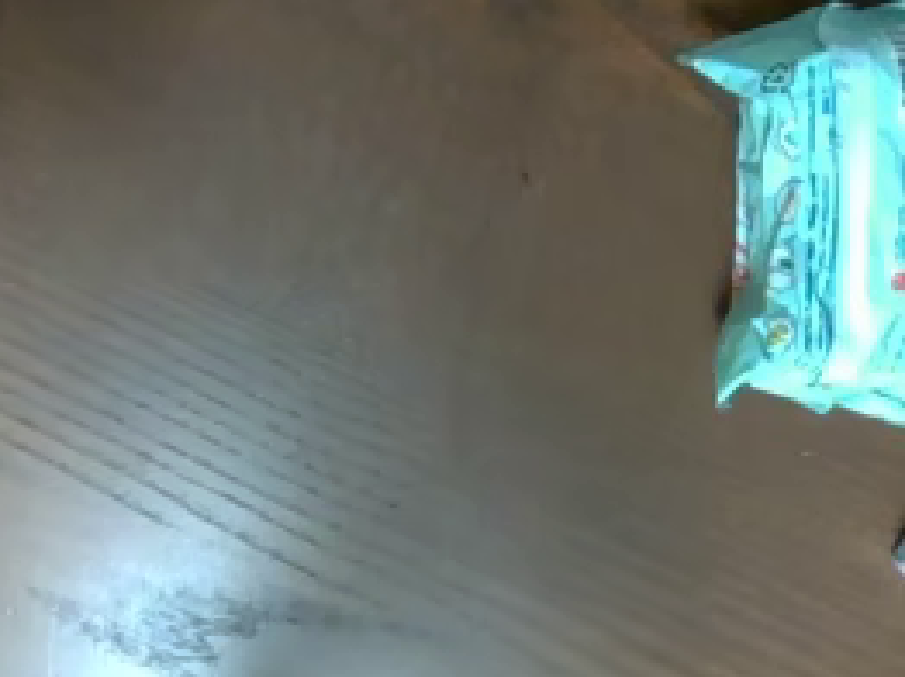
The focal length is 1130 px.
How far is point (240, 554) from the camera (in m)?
0.35
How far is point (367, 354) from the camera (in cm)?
34.2
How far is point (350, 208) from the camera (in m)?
0.33
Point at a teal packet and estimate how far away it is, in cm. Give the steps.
Location: (841, 77)
Opposite edges: (789, 399), (824, 10)
Apparent span = √((824 − 789)² + (399 − 10)²) = 391 px
True span ≈ 10.6 cm
Distance = focal length × true span / apparent span = 1130 × 10.6 / 391 = 30.6 cm
